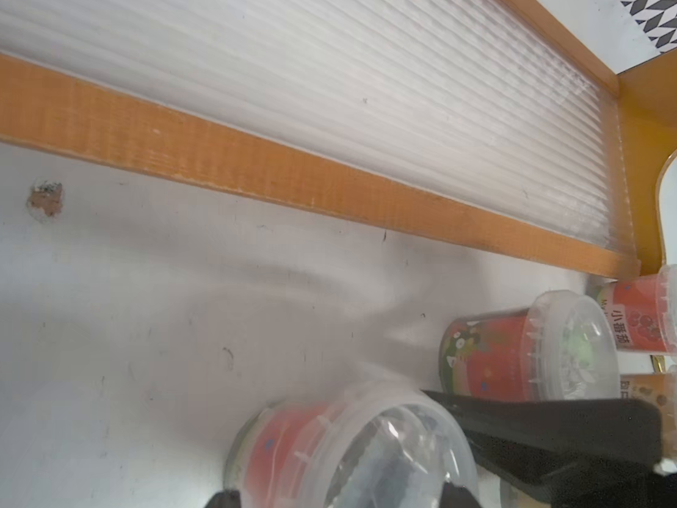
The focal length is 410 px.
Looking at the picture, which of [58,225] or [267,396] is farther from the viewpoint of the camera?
[267,396]

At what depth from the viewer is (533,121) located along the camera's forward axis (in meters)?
0.33

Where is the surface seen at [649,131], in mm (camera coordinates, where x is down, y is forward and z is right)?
(-104, 389, 280)

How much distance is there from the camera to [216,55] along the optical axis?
16.7cm

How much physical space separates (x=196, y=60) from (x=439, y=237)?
142 millimetres

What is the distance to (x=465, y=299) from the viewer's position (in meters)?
0.25

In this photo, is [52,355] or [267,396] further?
[267,396]

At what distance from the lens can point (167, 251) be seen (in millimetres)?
146

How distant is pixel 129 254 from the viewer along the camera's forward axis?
13.8 centimetres

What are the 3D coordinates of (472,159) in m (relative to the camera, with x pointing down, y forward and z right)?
(-0.057, 0.275, 0.088)

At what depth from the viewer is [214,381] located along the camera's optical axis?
15.0cm

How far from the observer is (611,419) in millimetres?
150

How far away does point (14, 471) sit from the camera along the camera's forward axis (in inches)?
4.32

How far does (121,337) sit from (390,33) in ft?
0.68

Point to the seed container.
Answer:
[364, 463]

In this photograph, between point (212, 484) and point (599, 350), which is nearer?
point (212, 484)

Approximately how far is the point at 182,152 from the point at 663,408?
34.6 centimetres

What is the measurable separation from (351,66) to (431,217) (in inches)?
3.31
